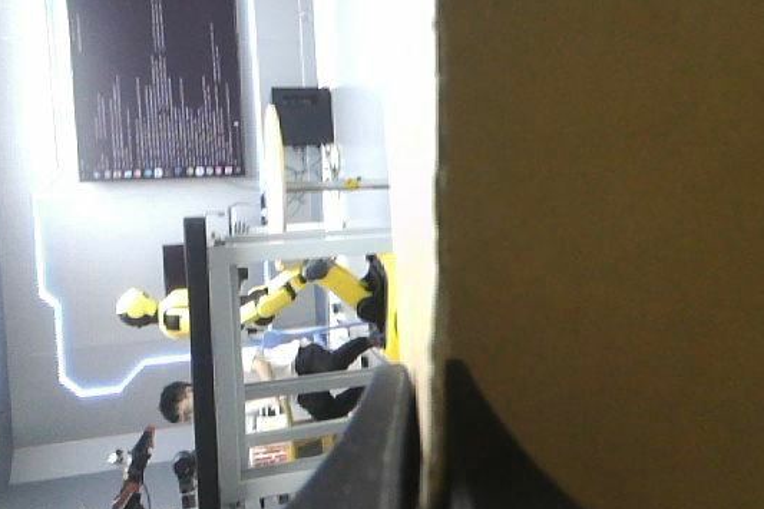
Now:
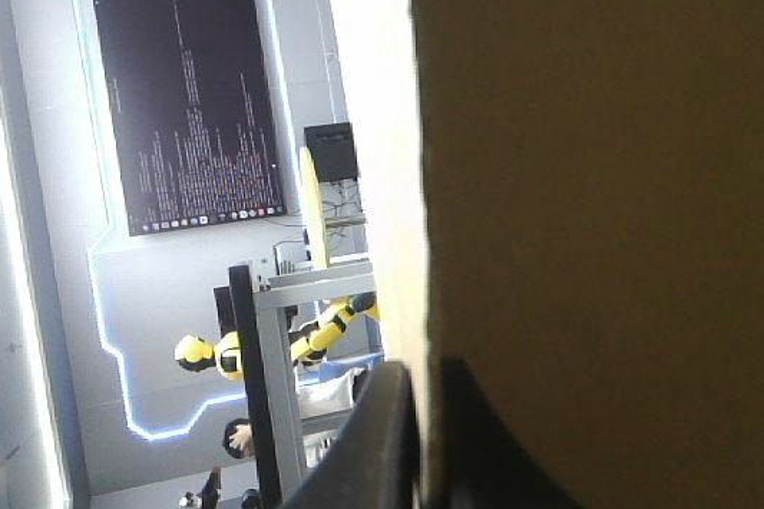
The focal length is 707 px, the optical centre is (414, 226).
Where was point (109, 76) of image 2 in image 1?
[72, 12]
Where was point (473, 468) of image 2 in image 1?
on the gripper
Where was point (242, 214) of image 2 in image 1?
[199, 170]
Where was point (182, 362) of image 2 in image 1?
[124, 316]
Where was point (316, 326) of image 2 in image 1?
[265, 292]
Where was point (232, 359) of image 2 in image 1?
[176, 318]
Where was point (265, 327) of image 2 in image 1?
[216, 285]
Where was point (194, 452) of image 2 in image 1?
[126, 411]
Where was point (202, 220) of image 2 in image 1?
[157, 172]
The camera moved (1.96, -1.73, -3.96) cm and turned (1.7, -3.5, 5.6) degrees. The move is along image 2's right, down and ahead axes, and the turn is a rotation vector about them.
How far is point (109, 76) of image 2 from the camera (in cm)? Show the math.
Match in image 1: (72, 12)
Lens distortion: small
With the camera's turn undone = (72, 12) rotated by (-1.7, 3.5, -5.6) degrees = (109, 71)
Parallax in y = 71 − 76 = -5 px, too small to triangulate
Estimated depth ≈ 540.7 cm
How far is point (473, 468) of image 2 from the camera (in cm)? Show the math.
Match in image 1: it moves with the camera, so can't triangulate
Estimated depth ≈ 8.3 cm
